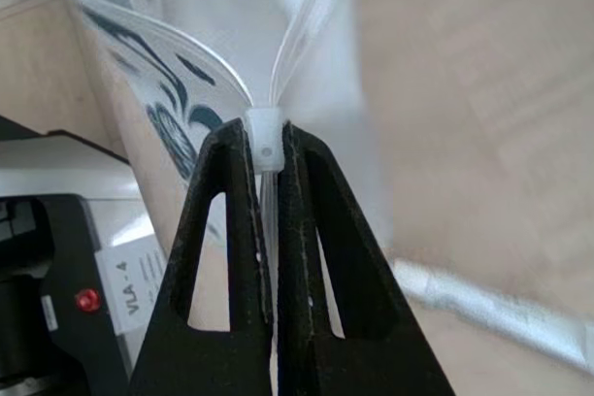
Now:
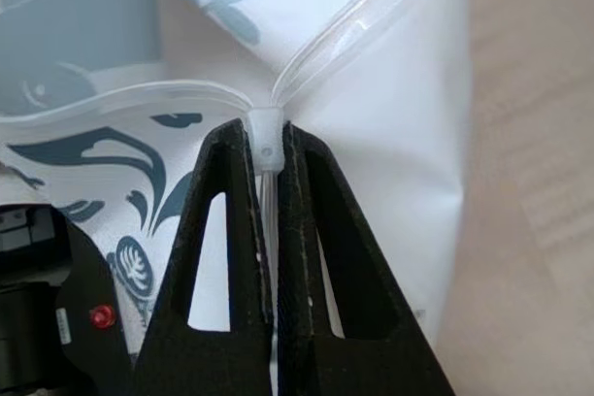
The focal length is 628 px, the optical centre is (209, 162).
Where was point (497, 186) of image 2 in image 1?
[445, 86]
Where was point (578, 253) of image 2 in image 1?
[519, 139]
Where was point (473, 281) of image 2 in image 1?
[429, 169]
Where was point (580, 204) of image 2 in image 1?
[519, 97]
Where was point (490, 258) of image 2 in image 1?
[443, 148]
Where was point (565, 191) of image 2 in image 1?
[505, 87]
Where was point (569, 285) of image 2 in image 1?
[513, 167]
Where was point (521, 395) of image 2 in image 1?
[477, 263]
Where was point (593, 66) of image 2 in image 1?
out of view
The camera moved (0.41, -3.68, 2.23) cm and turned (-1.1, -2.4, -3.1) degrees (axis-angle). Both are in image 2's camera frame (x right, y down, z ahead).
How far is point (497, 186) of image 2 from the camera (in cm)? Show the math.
Same point in image 1: (445, 86)
Lens distortion: small
With the camera's turn undone = (445, 86) rotated by (1.1, 2.4, 3.1) degrees = (480, 86)
Shift in y = 86 − 186 = -100 px
Pixels from centre = 86 − 162 = -76 px
Depth = (focal length × move down − pixels from centre × move ahead) / shift = (628 × (-3.68) − (-76) × 2.23) / (-100) = (-2311.04 − (-169.48)) / (-100) = -2141.56 / (-100) = 21.4 cm
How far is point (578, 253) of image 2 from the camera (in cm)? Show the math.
Same point in image 1: (519, 139)
Lens distortion: small
With the camera's turn undone = (519, 139) rotated by (1.1, 2.4, 3.1) degrees = (554, 144)
Shift in y = 144 − 253 = -109 px
Pixels from centre = 144 − 162 = -18 px
Depth = (focal length × move down − pixels from centre × move ahead) / shift = (628 × (-3.68) − (-18) × 2.23) / (-109) = (-2311.04 − (-40.14)) / (-109) = -2270.9 / (-109) = 20.8 cm
